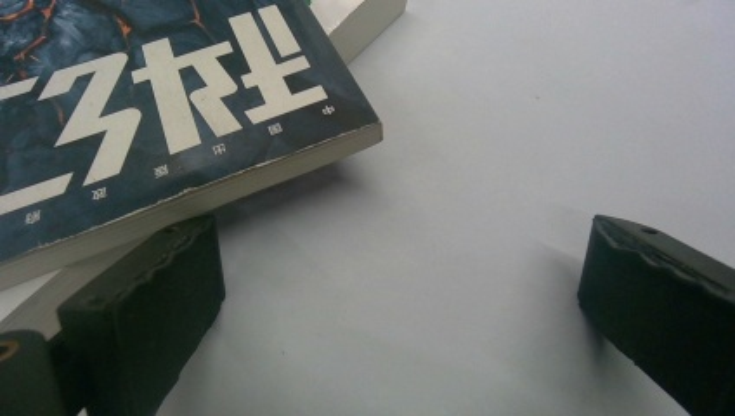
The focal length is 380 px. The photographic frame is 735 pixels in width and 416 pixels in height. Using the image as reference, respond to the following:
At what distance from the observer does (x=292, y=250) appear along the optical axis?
0.335 ft

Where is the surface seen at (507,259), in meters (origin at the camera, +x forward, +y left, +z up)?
(0.100, -0.037, -0.014)

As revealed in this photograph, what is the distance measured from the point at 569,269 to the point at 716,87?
9.1 cm

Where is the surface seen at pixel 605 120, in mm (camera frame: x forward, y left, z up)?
(121, -78, 28)

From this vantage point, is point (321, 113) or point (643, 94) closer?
point (321, 113)

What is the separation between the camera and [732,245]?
10.2 cm

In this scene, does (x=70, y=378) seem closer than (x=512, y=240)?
Yes

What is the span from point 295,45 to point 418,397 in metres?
0.09

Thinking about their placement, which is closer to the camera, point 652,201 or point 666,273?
point 666,273

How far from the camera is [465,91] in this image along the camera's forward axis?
0.13 m

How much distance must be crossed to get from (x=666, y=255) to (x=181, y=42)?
12.1 cm

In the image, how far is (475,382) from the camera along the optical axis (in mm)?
87

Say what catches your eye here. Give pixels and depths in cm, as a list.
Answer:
- dark-covered book (174, 111): 9.0 cm
- mat (484, 174): 11.3 cm
- white book (368, 18): 12.7 cm

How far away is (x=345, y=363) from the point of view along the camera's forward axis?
0.09 m

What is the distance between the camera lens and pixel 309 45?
3.93 inches

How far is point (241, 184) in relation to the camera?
8.4cm

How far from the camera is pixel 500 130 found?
0.12 meters

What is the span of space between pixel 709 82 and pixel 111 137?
0.602ft
